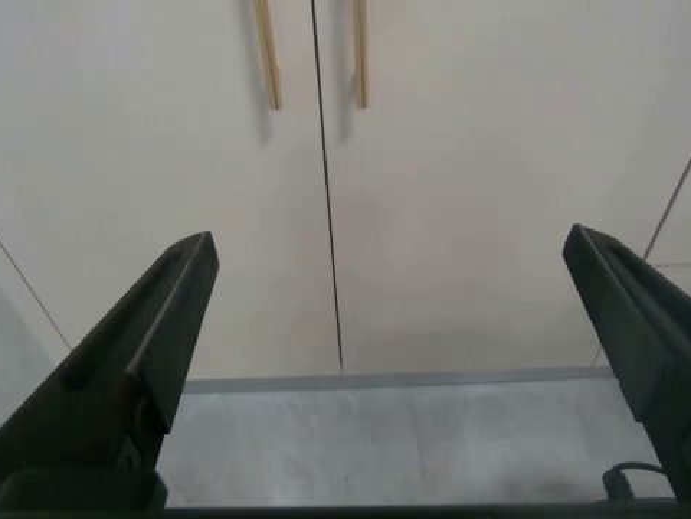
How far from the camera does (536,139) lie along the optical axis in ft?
1.59

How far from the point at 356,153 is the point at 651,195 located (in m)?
0.35

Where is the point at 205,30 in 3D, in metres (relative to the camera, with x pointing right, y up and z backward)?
(-0.120, 0.196, -0.406)

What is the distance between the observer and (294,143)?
47.9cm

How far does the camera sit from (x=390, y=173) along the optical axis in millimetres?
506

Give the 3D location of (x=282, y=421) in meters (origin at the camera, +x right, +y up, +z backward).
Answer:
(-0.103, -0.267, -0.774)

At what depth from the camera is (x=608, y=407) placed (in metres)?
0.77

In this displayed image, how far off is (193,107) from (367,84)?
0.17m

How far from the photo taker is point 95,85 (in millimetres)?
434

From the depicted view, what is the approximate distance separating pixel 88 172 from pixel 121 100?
9.4cm

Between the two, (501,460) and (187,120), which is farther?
(501,460)

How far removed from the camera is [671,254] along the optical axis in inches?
23.31

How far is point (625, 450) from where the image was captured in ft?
2.33

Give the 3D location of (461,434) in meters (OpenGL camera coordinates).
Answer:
(0.186, -0.280, -0.743)

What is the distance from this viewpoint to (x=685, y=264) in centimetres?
60.4

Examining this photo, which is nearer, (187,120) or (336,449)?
(187,120)

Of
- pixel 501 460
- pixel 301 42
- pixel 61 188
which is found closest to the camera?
pixel 301 42

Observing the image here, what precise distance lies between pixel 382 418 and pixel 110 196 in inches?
20.57

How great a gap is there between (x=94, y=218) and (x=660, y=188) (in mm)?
643

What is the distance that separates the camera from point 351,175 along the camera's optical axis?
50.5 cm

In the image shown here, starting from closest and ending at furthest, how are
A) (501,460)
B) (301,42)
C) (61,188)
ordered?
(301,42) < (61,188) < (501,460)

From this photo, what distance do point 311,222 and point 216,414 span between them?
426mm
